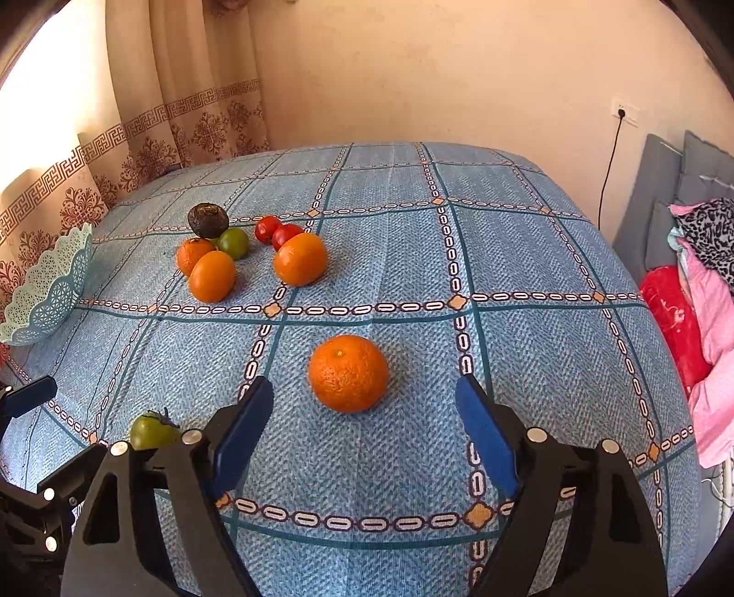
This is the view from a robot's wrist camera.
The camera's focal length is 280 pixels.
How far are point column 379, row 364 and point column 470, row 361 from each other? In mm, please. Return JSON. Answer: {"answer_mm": 56}
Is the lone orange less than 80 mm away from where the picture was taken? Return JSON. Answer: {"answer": false}
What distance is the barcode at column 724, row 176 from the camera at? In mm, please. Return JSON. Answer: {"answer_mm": null}
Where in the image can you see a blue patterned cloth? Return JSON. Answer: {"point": [527, 257]}
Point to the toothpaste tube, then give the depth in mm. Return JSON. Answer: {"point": null, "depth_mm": null}
